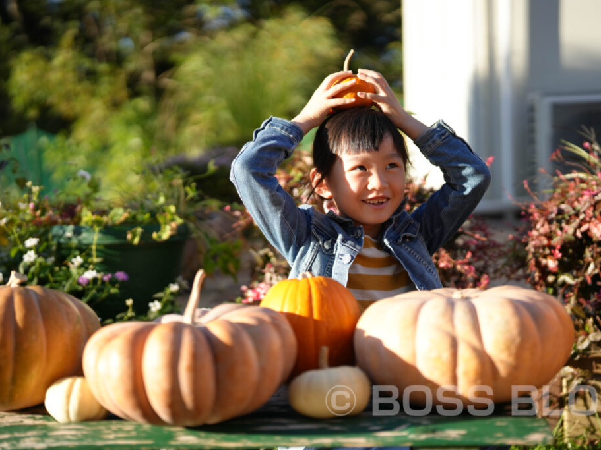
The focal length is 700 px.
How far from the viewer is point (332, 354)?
153 centimetres

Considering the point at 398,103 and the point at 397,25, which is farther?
the point at 397,25

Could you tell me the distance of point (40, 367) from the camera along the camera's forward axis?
1427 mm

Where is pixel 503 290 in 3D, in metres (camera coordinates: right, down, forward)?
(0.43, 0.14, 1.47)

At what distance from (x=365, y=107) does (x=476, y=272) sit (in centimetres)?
149

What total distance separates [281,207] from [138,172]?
229cm

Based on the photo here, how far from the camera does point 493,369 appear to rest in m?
1.33

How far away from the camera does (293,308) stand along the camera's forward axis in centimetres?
156

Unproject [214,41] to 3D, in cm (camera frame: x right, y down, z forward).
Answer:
(-161, -345, 1307)

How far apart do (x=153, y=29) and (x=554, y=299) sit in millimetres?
15040

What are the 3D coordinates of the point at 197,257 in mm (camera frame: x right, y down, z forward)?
(-818, 262, 5554)

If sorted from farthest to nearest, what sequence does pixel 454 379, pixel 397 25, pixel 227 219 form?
pixel 397 25 → pixel 227 219 → pixel 454 379

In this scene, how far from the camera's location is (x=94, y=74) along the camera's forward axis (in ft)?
49.3

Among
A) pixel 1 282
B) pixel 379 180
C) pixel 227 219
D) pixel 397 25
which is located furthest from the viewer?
pixel 397 25

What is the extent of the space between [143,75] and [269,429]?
47.0ft

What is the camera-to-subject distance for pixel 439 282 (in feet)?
7.05

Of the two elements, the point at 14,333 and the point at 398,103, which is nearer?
the point at 14,333

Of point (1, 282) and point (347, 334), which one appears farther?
point (1, 282)

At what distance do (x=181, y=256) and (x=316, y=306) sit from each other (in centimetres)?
274

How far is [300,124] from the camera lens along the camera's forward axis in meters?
2.08

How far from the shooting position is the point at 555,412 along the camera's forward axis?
291 cm

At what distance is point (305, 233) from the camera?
2168 millimetres

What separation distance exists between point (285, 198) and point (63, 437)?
98 cm
